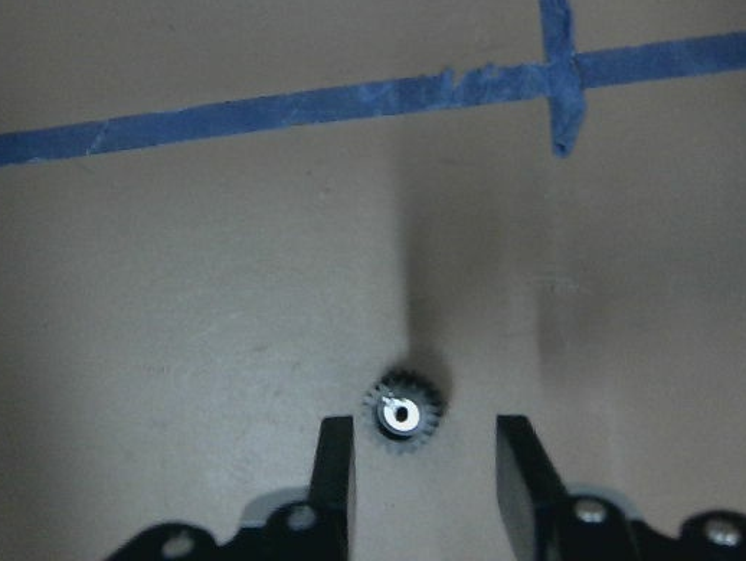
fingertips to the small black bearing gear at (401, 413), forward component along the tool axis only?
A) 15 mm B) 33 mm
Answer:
B
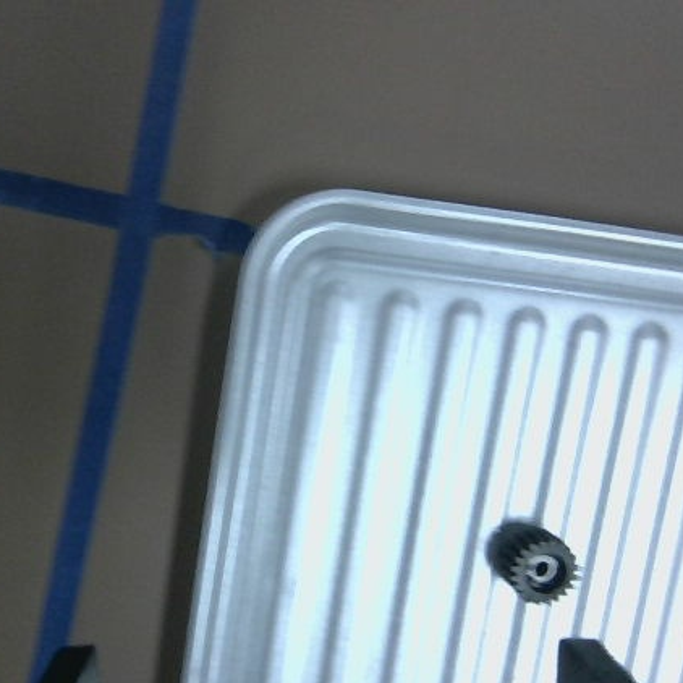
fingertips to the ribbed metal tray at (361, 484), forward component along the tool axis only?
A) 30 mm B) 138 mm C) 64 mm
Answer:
C
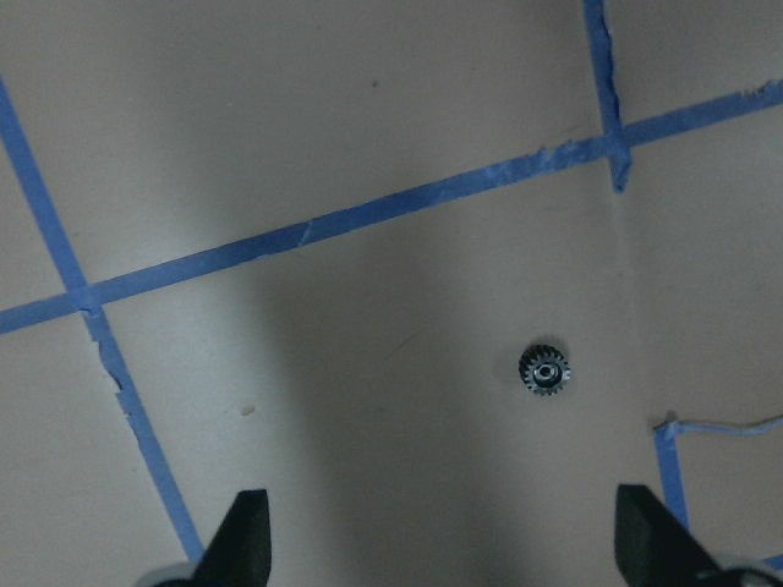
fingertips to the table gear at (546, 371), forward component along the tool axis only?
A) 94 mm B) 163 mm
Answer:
A
